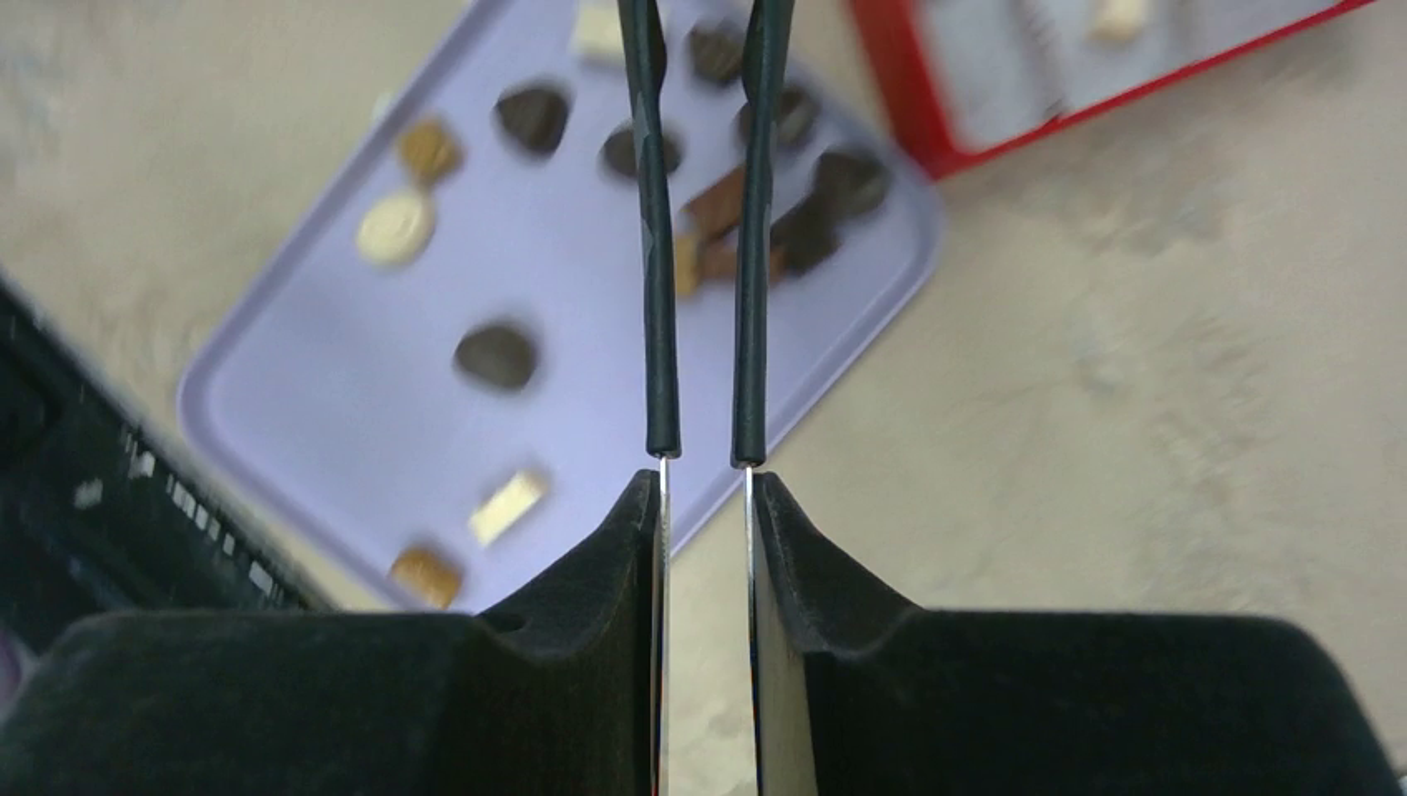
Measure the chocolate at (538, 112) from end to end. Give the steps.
True size: about 2.9 cm
Endpoints: (513, 138), (561, 90)
Size in pixels = sqrt((561 - 513)^2 + (138 - 90)^2) = 68 px
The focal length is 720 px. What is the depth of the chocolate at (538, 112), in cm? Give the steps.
Distance = focal length * true size / size in pixels = 720 * 2.9 / 68 = 30.7 cm
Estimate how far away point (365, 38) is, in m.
0.309
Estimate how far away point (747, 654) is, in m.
0.359
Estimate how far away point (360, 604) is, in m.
0.351
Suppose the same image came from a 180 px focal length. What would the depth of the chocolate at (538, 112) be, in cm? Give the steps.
Distance = focal length * true size / size in pixels = 180 * 2.9 / 68 = 7.7 cm
